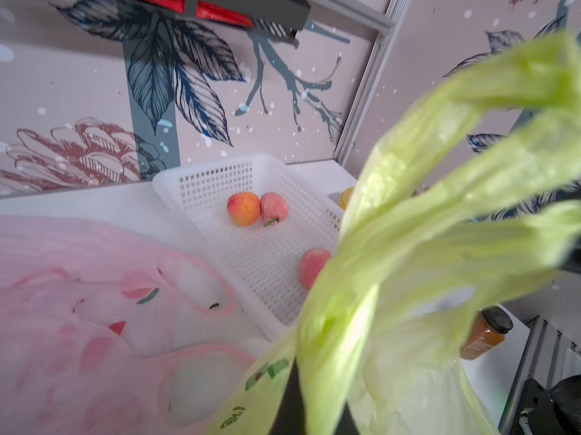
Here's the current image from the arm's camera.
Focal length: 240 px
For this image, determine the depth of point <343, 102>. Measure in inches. Approximately 33.2in.
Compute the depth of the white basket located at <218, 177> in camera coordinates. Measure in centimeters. 51.1cm from the camera.
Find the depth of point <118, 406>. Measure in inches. About 11.2in from the camera.
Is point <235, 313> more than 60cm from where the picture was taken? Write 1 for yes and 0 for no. 0
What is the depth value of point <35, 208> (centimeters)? Somewhere near 44.8cm.
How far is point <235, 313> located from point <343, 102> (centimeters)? approx 74.0cm
